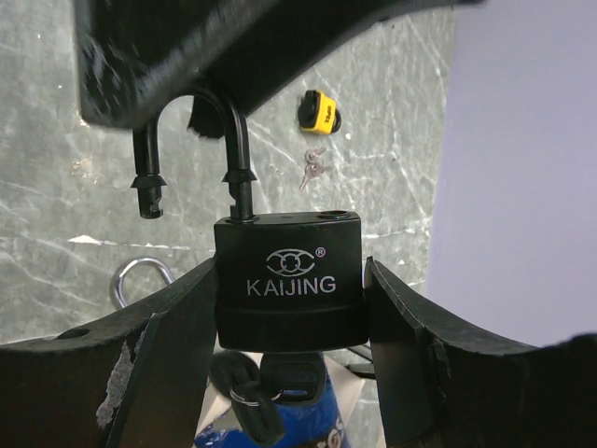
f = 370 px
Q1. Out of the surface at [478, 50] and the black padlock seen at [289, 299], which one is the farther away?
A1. The surface at [478, 50]

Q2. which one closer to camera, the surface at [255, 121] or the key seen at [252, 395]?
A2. The key seen at [252, 395]

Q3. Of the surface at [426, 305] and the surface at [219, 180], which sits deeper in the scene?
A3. The surface at [219, 180]

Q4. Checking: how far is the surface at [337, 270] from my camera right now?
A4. 12.8 cm

